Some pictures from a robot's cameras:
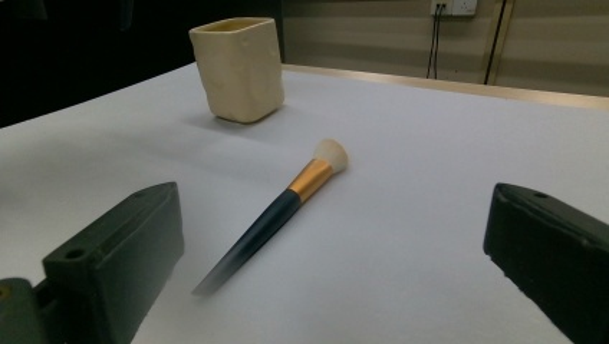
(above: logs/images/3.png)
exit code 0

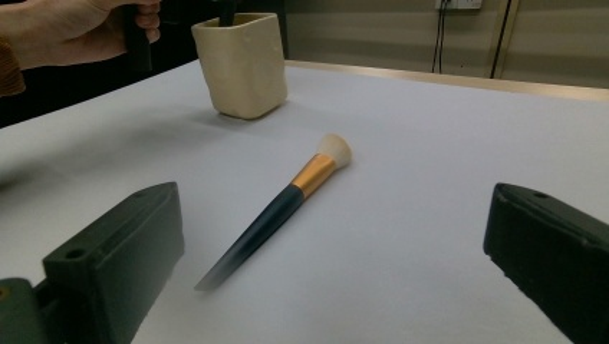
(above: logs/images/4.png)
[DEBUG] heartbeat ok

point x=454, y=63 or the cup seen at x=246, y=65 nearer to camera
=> the cup seen at x=246, y=65
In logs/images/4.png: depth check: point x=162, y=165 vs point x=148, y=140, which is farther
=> point x=148, y=140
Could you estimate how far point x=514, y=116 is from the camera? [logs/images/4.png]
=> roughly 321 mm
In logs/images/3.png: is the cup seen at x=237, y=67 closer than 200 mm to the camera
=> no
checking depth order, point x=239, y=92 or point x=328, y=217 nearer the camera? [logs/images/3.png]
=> point x=328, y=217
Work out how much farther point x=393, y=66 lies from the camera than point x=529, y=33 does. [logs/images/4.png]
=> roughly 327 mm
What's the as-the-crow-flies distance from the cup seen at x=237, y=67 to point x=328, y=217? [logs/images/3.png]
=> roughly 203 mm
